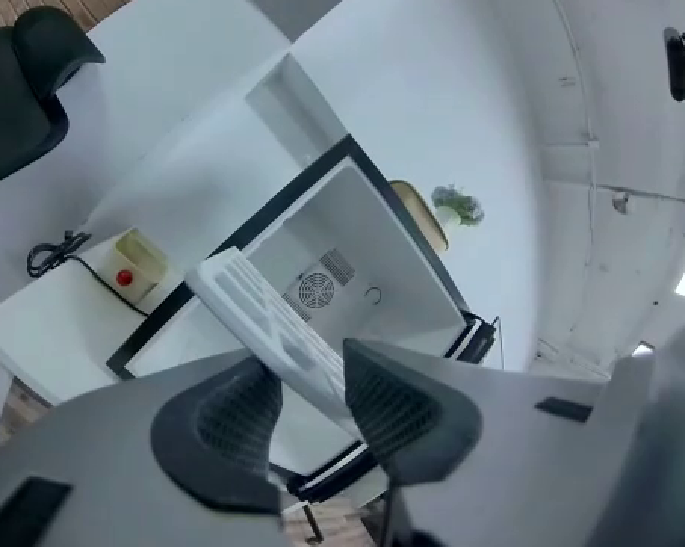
Input: How far is pixel (198,212) from where the picture was taken?
Output: 58 cm.
Input: Which one is deeper in the image, pixel (383,100) or pixel (263,52)?
Output: Pixel (383,100).
Input: Along the viewing direction, how far away is pixel (501,260)?
Output: 135 cm.
Input: If I'm looking through this camera, how far away is pixel (150,269)?
Output: 35 cm.
Input: From this vantage point, how far off is pixel (501,378)?
Output: 7 cm.
Input: I'm wondering how far pixel (501,378) is from pixel (263,52).
Output: 70 cm.
Input: Checking: how far is pixel (511,287) from my camera right now?
Output: 151 cm.
